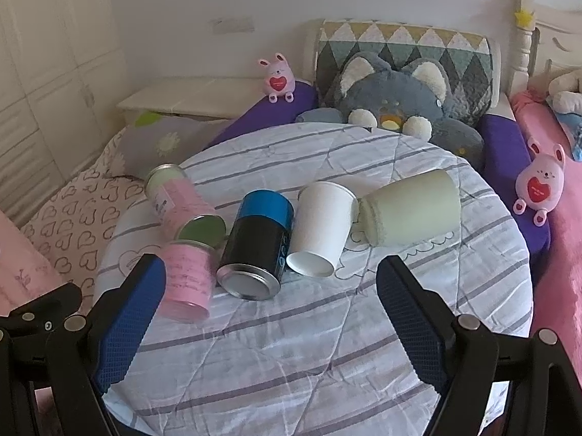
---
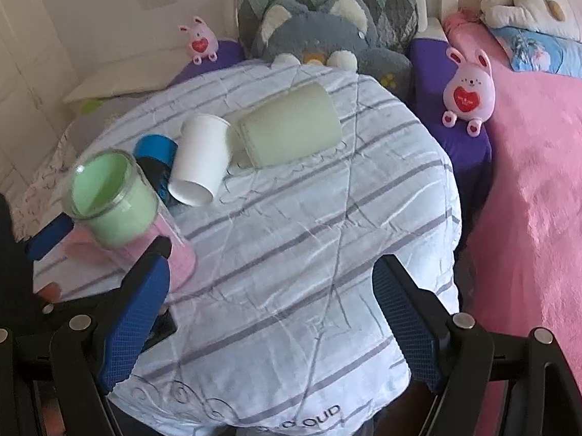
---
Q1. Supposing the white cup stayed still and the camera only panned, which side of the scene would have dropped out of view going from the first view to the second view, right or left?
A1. left

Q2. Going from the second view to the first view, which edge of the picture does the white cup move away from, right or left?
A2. left

